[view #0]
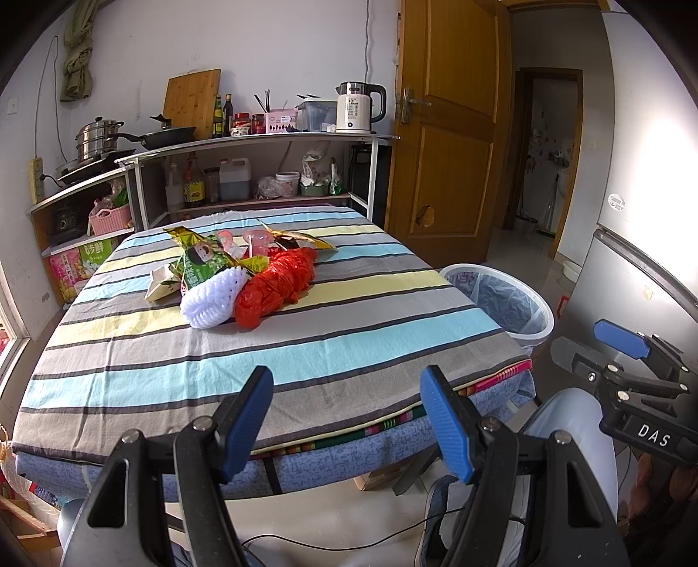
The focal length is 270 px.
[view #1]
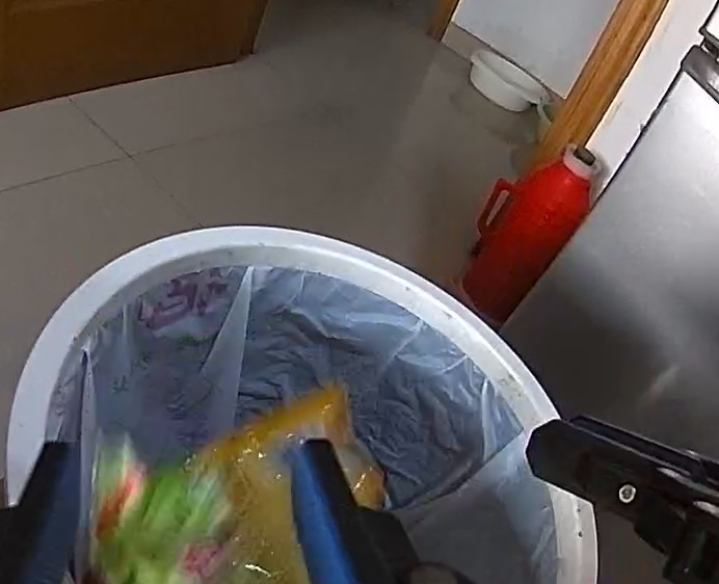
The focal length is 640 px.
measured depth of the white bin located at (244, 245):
28.8 centimeters
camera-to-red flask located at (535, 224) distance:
100.2 centimeters
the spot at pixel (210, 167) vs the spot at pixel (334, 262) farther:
the spot at pixel (210, 167)
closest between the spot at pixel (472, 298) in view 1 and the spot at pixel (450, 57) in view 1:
the spot at pixel (472, 298) in view 1
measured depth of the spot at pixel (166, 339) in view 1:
28.6 centimeters
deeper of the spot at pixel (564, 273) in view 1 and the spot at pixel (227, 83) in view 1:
the spot at pixel (227, 83) in view 1
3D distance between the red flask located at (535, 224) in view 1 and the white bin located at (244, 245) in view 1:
79.6 centimeters
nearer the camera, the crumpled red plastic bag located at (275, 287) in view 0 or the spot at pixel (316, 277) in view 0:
the crumpled red plastic bag located at (275, 287) in view 0
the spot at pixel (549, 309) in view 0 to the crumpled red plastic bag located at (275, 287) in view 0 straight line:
48.2 centimeters
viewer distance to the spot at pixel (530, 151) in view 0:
224.5 centimeters
